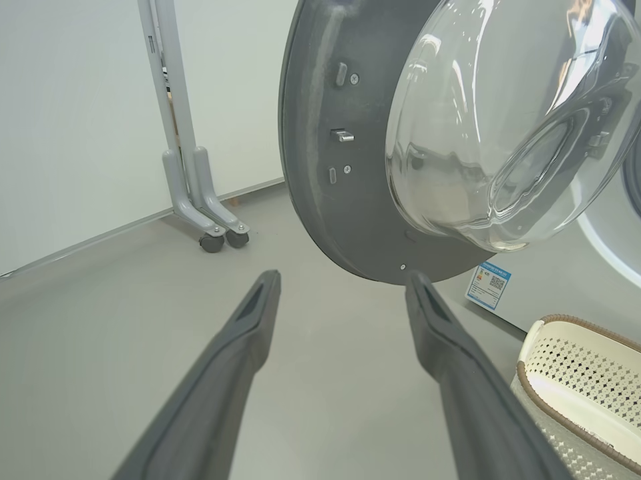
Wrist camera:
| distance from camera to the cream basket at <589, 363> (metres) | 0.544 |
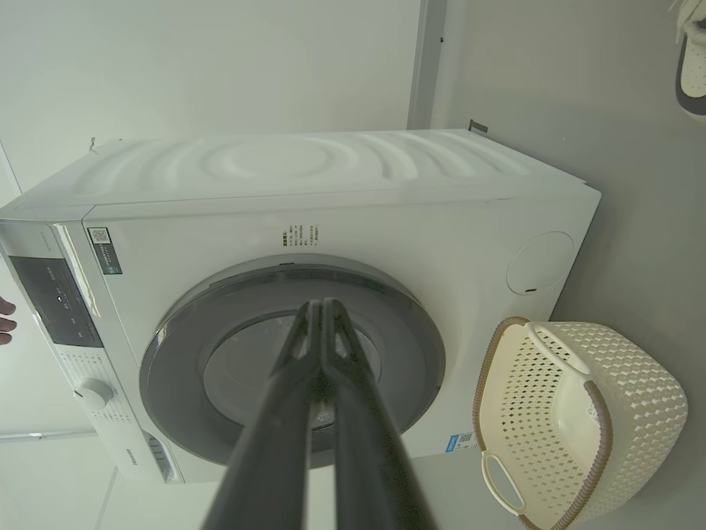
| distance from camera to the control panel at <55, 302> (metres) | 0.425 |
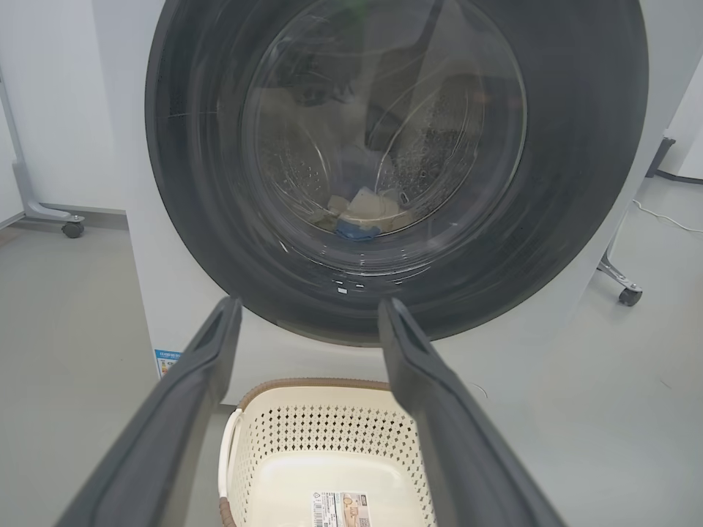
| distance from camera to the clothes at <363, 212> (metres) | 0.552 |
